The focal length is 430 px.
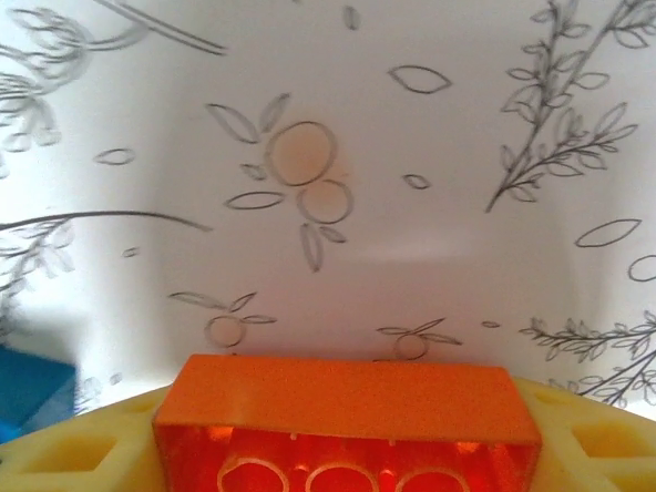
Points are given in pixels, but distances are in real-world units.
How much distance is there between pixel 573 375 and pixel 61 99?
4.56 inches

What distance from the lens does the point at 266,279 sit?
8.9cm

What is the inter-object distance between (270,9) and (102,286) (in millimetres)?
66

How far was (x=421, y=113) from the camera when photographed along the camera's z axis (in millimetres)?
74

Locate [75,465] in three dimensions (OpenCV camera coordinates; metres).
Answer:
(-0.042, 0.037, 0.073)

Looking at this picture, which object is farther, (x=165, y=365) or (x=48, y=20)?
(x=165, y=365)

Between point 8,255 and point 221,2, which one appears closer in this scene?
point 221,2

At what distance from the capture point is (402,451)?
0.251 feet

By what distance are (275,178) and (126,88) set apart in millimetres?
31

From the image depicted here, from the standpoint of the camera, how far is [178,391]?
0.266 feet

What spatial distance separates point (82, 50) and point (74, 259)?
0.042 metres

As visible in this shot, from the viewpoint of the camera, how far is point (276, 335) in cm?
9.4

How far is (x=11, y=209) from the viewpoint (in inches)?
3.48

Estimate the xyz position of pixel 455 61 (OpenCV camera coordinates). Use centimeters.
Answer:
(2.1, -3.1, 7.0)

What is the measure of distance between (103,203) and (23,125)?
2.0 centimetres

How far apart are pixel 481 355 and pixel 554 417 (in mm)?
21

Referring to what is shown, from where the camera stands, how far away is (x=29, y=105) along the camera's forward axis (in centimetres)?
8.0

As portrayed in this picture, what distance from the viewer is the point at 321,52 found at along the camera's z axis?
0.072 meters

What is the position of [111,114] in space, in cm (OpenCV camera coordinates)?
(-4.0, -2.4, 7.9)

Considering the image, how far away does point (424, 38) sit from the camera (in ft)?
0.228
